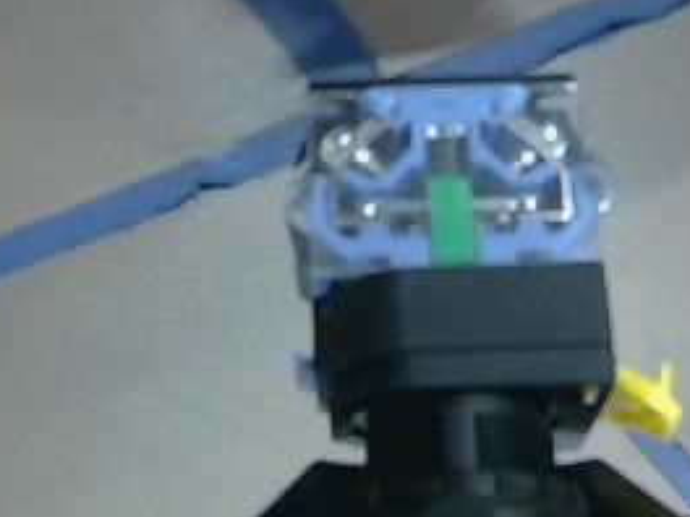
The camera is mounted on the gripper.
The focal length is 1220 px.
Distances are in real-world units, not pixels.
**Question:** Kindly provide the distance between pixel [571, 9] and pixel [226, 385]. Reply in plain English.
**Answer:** 11.9cm

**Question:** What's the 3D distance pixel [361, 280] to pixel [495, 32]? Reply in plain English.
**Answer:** Estimated: 4.6cm.

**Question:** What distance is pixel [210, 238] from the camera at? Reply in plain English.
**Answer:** About 19.9cm from the camera.

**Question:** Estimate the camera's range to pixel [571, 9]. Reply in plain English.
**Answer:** Depth: 16.1cm.

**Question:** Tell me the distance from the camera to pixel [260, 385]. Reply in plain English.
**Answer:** Somewhere near 25.1cm.

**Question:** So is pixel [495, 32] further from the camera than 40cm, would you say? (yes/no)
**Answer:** no

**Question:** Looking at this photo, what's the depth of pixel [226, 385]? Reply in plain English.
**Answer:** Close to 24.8cm.

